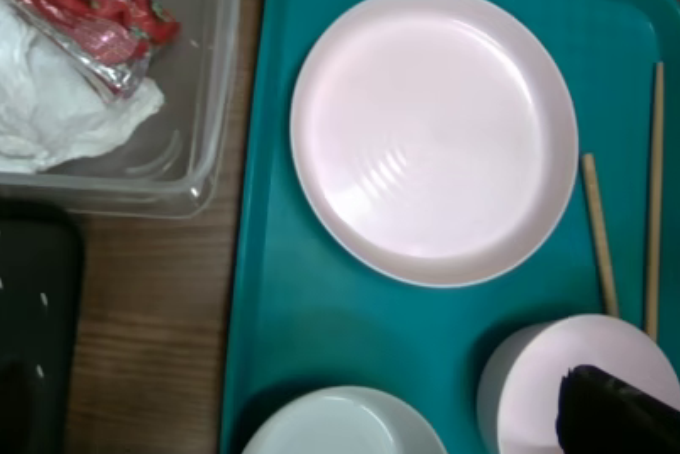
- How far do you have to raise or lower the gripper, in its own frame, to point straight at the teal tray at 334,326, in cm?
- Down by 14.7 cm.
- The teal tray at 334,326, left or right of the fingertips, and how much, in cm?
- Right by 2.2 cm.
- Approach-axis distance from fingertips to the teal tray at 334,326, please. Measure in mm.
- 194 mm.
